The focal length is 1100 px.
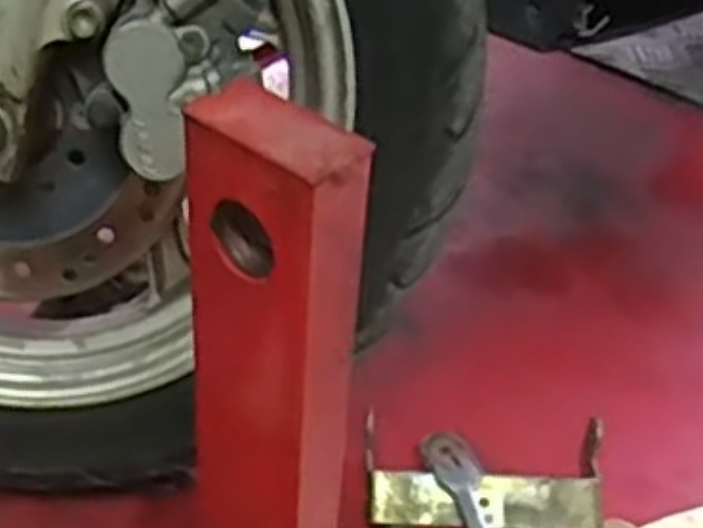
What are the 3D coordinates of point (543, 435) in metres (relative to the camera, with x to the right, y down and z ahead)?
(0.119, 0.109, 0.717)

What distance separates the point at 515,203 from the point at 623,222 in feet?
0.268

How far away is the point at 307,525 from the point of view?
0.295 metres

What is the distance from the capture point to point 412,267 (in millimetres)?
562

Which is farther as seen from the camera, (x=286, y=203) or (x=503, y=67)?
(x=503, y=67)

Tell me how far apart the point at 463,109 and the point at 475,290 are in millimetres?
285

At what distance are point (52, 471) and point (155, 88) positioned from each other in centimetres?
25.1

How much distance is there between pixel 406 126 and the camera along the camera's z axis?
1.731 ft

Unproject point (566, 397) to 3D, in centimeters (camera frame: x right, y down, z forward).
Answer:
(13.7, 8.7, 73.9)

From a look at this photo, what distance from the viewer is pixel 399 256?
0.555m

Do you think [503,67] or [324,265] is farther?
[503,67]

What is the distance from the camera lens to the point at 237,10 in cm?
45.3

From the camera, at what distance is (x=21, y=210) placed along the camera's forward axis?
517 millimetres

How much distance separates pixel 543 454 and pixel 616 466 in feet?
0.139

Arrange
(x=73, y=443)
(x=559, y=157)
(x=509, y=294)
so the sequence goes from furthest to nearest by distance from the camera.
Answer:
(x=559, y=157), (x=509, y=294), (x=73, y=443)

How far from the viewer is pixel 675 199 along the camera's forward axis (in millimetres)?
924

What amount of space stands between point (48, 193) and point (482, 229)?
417 mm

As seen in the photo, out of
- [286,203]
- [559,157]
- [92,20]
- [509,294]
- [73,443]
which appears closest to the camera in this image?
[286,203]

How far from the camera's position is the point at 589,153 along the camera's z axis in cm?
94.5

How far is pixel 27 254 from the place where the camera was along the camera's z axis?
0.523 meters

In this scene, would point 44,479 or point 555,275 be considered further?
point 555,275

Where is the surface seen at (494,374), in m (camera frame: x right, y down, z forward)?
(0.093, 0.074, 0.749)

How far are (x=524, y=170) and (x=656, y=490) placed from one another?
1.058 feet
